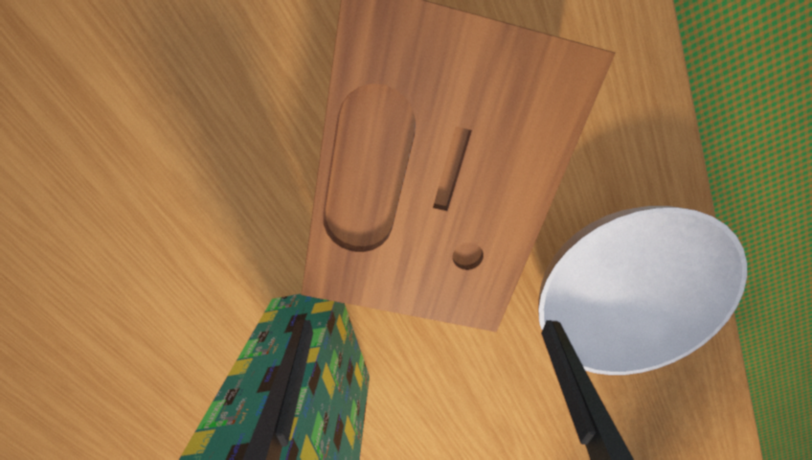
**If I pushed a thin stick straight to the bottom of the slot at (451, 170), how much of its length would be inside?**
8 millimeters

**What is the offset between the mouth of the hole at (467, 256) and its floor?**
6 millimeters

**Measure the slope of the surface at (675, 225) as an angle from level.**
48 degrees

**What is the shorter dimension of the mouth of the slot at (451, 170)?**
8 millimeters

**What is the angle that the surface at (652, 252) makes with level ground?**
3 degrees

